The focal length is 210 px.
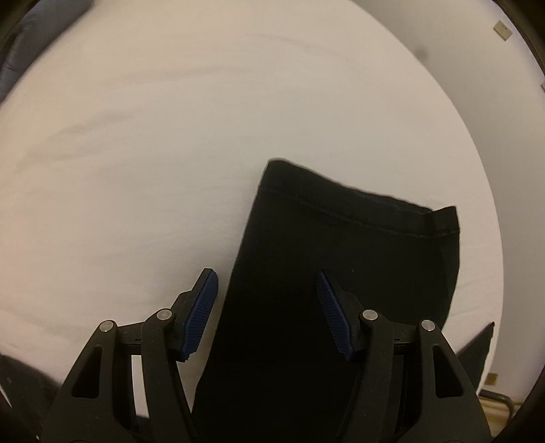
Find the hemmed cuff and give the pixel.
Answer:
(358, 211)

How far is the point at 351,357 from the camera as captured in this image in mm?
64
